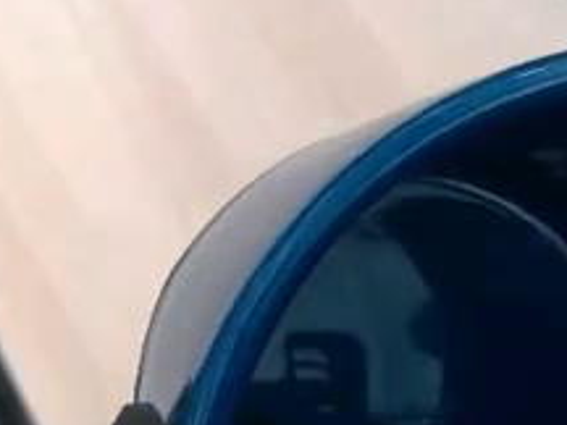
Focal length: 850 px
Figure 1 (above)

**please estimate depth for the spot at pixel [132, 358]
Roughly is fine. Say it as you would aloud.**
twenty-six centimetres

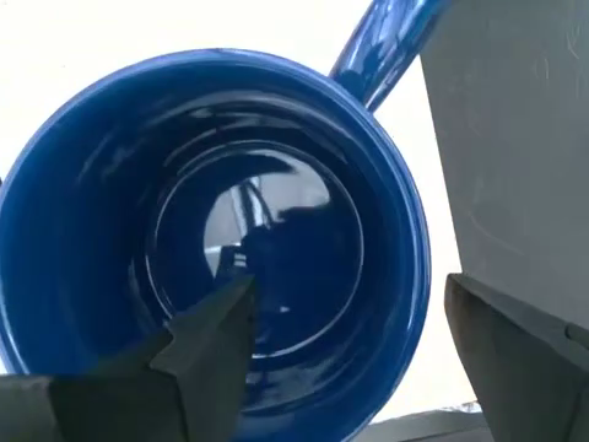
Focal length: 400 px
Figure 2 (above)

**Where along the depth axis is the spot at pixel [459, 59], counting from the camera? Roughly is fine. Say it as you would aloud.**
thirty-two centimetres

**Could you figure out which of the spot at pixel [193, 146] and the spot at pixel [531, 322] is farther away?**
the spot at pixel [193, 146]

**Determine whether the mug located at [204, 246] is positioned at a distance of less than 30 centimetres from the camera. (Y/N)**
Y

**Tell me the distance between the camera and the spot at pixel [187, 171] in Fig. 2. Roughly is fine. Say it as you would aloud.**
fifteen centimetres

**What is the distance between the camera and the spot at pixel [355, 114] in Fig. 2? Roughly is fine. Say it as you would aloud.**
nine centimetres

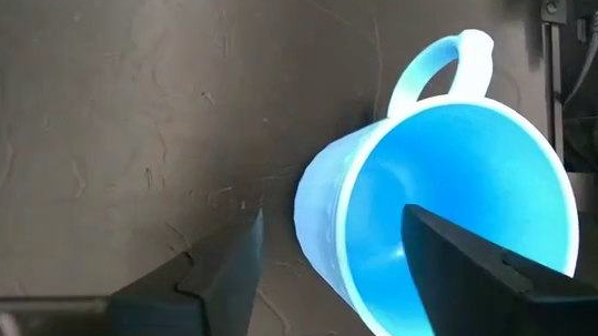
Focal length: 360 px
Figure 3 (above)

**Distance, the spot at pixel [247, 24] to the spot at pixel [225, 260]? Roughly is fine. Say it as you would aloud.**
sixteen centimetres

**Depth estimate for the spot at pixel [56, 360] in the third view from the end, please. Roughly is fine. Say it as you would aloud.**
twenty-six centimetres

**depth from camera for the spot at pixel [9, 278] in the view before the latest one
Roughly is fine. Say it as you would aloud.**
ten centimetres

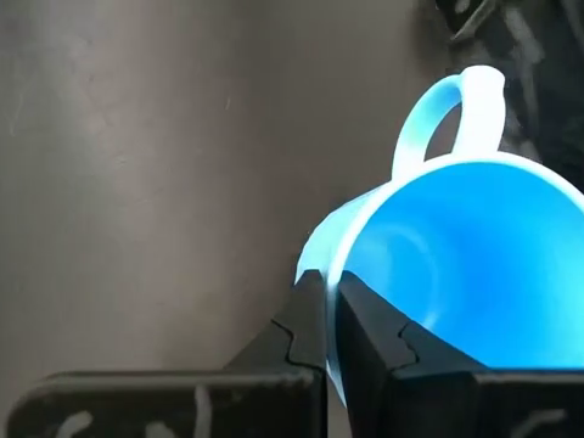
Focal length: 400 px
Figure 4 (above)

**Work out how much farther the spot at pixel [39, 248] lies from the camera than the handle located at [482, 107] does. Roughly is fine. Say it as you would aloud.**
nine centimetres

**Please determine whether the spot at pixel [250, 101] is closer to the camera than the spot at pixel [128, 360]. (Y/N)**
N

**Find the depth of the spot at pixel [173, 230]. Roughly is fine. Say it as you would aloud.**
twenty-two centimetres

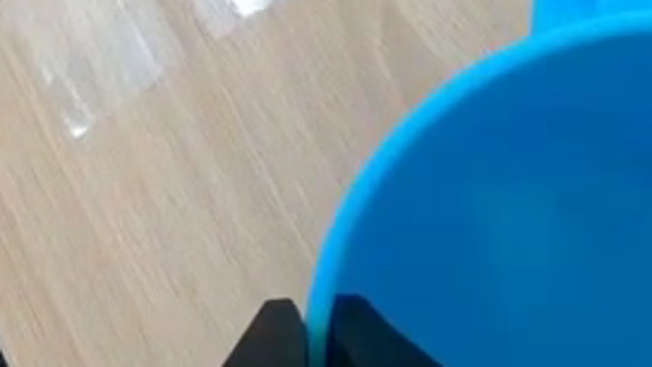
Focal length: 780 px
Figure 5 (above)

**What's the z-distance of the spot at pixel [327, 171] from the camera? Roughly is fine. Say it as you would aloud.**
twenty centimetres

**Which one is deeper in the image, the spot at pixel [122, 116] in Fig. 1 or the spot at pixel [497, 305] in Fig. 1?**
the spot at pixel [122, 116] in Fig. 1

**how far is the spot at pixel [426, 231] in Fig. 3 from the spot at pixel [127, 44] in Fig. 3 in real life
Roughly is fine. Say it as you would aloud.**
seventeen centimetres

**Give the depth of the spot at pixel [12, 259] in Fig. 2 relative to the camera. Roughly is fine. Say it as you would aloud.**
ten centimetres

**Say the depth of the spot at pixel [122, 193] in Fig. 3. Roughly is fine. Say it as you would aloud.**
eighteen centimetres

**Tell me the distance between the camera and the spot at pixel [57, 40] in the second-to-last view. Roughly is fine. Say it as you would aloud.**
twenty-five centimetres

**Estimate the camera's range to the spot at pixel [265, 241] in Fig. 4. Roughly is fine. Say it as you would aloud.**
twenty-two centimetres

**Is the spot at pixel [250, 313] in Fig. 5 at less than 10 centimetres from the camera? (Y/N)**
N

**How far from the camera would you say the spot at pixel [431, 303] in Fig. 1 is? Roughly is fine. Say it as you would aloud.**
sixteen centimetres

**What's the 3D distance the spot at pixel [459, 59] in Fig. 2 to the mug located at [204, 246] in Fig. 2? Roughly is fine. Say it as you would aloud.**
twenty-eight centimetres

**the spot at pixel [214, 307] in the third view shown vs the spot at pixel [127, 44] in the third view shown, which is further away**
the spot at pixel [127, 44] in the third view shown

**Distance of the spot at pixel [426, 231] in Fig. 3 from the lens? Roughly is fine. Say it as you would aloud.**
nine centimetres

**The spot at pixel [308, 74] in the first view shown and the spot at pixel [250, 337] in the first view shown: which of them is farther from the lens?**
the spot at pixel [308, 74] in the first view shown

